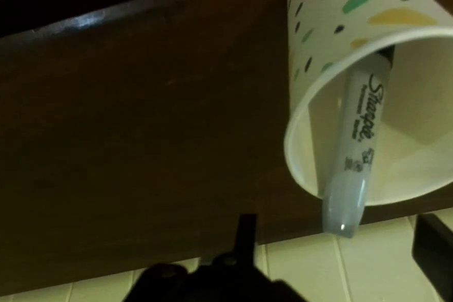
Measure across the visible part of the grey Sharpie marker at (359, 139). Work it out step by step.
Actual span ≈ 1.7 cm
Edges: (338, 135), (375, 142)
Span in the image = √((375 − 338)² + (142 − 135)²) = 38 px
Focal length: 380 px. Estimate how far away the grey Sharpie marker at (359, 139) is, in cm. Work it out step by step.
Depth = focal length × actual span ÷ span in the image = 380 × 1.7 ÷ 38 = 17.0 cm
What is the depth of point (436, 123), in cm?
17.9
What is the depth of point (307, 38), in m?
0.15
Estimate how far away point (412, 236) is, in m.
0.40
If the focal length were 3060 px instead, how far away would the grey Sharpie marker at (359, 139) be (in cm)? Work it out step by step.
Depth = focal length × actual span ÷ span in the image = 3060 × 1.7 ÷ 38 = 136.9 cm
